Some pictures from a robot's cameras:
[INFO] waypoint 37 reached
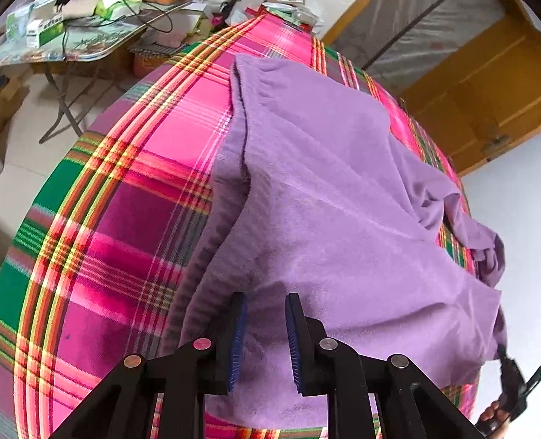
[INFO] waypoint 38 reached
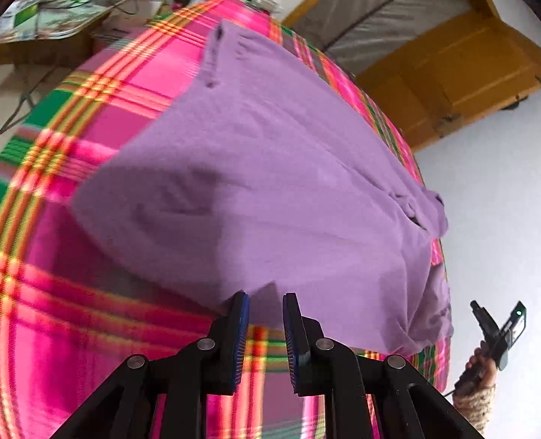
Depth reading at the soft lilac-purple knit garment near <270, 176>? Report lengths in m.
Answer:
0.162 meters
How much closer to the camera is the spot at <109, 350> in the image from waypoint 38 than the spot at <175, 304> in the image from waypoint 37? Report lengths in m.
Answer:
0.034 meters
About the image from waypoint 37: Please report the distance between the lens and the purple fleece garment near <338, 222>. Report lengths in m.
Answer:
0.161 meters
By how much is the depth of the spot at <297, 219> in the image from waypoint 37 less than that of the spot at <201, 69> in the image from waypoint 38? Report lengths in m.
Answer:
0.030 meters
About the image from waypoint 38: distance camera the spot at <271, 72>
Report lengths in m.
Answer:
0.224 meters
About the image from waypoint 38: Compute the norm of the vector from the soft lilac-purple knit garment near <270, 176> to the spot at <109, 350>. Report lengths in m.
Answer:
0.145 meters
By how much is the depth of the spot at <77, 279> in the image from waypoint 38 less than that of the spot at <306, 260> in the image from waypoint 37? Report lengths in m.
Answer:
0.064 meters
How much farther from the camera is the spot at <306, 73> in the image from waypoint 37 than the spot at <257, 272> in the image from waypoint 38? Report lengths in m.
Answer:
0.085 meters
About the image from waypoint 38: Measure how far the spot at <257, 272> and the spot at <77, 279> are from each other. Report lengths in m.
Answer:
0.101 meters
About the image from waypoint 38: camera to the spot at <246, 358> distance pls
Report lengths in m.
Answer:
0.116 meters
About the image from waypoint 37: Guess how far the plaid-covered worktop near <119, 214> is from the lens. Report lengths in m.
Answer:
0.115 meters
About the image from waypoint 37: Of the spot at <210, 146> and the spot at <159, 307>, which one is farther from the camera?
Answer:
the spot at <210, 146>
